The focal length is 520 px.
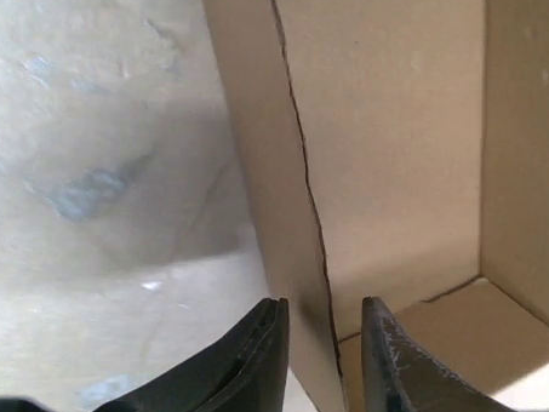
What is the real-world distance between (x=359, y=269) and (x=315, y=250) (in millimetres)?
56

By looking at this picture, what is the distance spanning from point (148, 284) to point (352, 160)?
72 millimetres

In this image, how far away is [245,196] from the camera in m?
0.162

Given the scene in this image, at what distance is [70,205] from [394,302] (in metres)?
0.114

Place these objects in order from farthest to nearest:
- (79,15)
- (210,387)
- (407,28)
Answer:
(407,28), (79,15), (210,387)

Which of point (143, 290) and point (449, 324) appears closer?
point (143, 290)

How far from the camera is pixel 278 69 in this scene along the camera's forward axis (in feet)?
0.377

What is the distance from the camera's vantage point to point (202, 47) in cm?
14.0

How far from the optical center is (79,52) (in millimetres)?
131

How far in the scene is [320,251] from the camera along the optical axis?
0.127m

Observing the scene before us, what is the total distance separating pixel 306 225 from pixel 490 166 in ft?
0.282

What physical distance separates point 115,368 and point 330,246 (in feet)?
0.255

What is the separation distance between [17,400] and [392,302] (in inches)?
6.56

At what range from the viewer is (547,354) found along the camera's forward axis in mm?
161

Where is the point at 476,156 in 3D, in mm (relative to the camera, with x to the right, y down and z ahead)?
(73, -18, 180)

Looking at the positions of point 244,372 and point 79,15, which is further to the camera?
point 79,15

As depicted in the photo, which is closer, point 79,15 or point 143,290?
point 79,15

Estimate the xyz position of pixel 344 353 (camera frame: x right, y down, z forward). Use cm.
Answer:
(2.5, 5.2, 18.2)

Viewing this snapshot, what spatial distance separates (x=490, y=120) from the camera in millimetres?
170

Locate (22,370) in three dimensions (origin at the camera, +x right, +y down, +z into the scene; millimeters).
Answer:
(-72, 47, 159)

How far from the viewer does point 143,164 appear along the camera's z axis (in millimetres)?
147

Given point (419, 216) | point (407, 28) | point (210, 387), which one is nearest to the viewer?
point (210, 387)

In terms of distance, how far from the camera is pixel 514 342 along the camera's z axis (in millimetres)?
169
